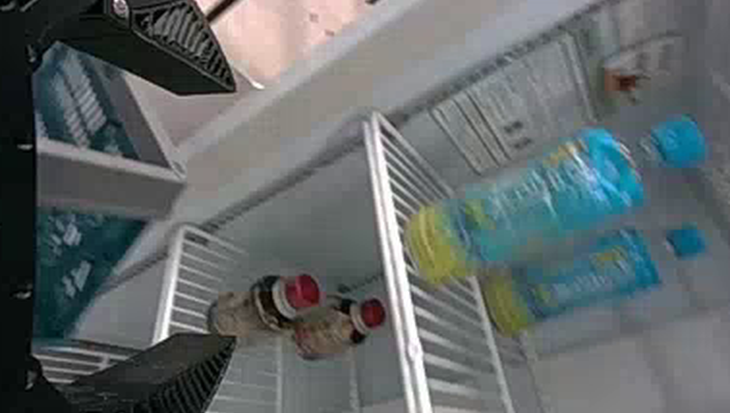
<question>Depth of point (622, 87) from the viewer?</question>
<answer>41.0 cm</answer>
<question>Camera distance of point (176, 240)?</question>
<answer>50.8 cm</answer>
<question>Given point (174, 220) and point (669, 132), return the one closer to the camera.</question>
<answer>Point (669, 132)</answer>
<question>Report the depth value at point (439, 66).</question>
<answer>37.4 cm</answer>
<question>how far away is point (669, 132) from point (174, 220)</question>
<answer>50.2 cm</answer>
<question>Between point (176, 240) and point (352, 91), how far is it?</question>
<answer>28.4 cm</answer>
